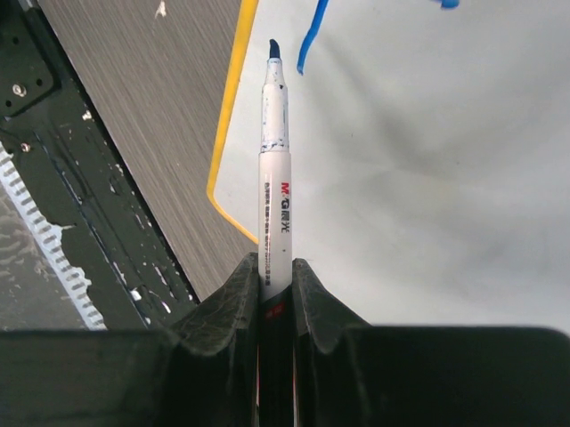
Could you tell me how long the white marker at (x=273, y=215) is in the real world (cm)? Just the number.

8

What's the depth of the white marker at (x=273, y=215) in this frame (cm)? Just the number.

12

